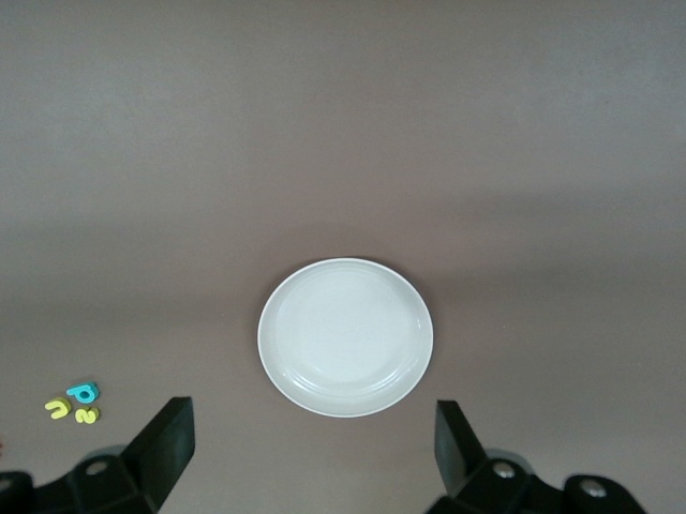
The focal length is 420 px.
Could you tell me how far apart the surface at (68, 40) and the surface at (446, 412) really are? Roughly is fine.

489 mm.

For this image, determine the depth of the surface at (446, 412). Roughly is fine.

135 mm.

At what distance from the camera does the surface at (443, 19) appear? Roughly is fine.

402 mm.

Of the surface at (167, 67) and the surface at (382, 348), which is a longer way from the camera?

The surface at (382, 348).

